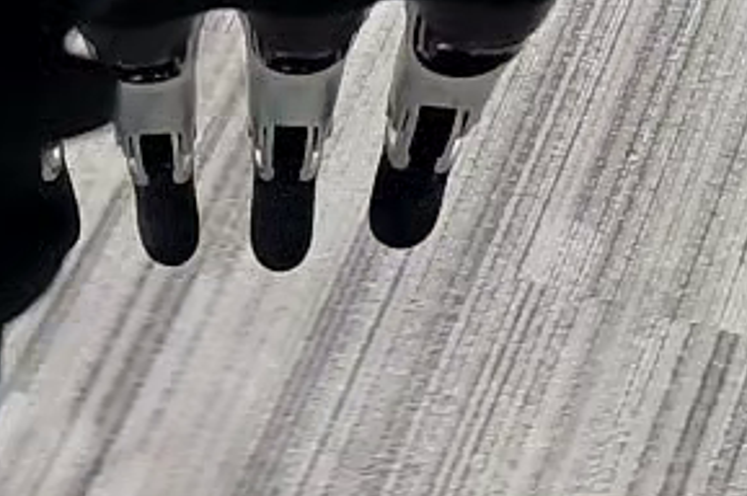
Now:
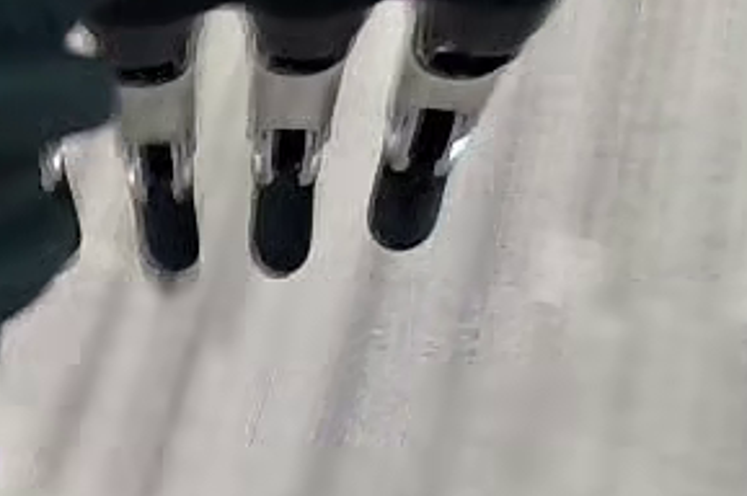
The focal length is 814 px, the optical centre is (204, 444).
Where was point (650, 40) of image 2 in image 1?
[678, 33]
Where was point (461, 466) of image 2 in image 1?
[421, 419]
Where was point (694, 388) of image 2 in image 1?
[649, 381]
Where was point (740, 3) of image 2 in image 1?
out of view
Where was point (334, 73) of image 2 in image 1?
on the gripper
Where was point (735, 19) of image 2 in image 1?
out of view
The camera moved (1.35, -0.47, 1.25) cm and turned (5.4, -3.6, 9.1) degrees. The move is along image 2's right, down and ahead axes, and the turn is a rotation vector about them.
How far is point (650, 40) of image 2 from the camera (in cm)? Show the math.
In image 1: (678, 33)
Lens distortion: small
Without the rotation = (678, 33) rotated by (-5.4, 3.6, -9.1) degrees = (659, 41)
Parallax in x = 659 − 650 = 9 px, too small to triangulate
Depth ≈ 55.2 cm
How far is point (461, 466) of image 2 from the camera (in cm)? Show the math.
In image 1: (421, 419)
Lens distortion: small
Without the rotation = (421, 419) rotated by (-5.4, 3.6, -9.1) degrees = (476, 457)
Parallax in x = 476 − 461 = 15 px
Pixels from centre = 476 − 204 = 272 px
Depth = (focal length × move right − pixels from centre × move ahead) / parallax = (814 × 1.35 − 272 × 1.25) / 15 = (1098.9 − 340) / 15 = 758.9 / 15 = 50.6 cm
